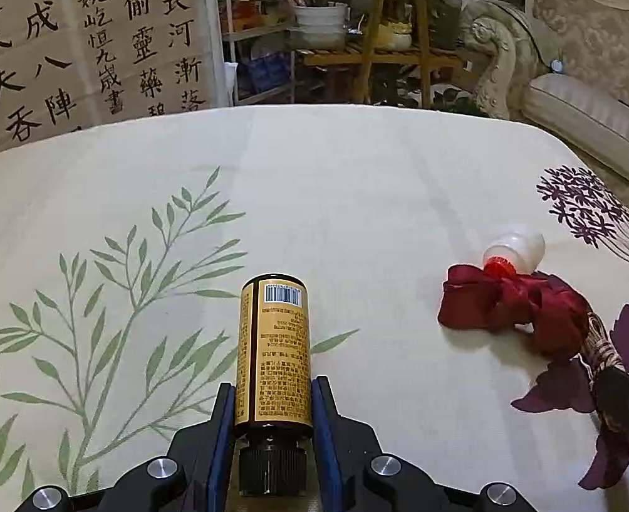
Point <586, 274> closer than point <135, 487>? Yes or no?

no

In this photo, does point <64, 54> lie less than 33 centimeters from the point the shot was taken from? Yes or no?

no

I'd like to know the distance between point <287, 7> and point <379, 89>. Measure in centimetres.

approximately 41.8 centimeters

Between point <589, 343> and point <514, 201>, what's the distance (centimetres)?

approximately 11.7 centimeters

